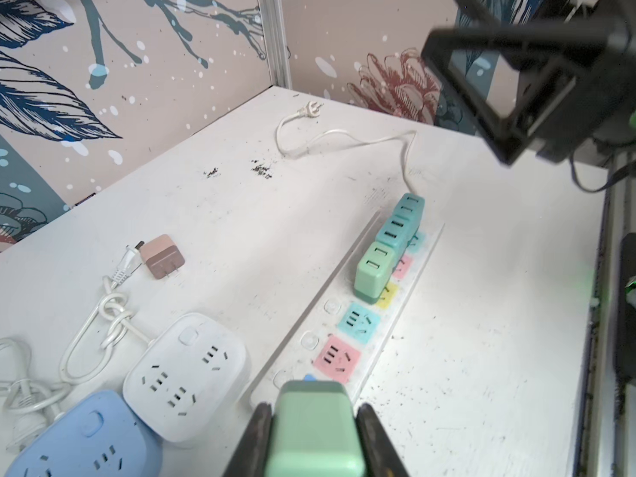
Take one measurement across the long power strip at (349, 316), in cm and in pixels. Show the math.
Real span ≈ 8.0 cm
Edges: (320, 295), (386, 342)
Apparent span = √((386 - 320)² + (342 - 295)²) = 81 px
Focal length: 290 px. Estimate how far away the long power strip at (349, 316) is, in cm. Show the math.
Distance from the camera = focal length × real span / apparent span = 290 × 8.0 / 81 = 28.6 cm
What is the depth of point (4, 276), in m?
0.41
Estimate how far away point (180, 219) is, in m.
0.46
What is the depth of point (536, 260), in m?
0.36
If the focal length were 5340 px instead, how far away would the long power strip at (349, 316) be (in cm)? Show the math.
Distance from the camera = focal length × real span / apparent span = 5340 × 8.0 / 81 = 527.4 cm
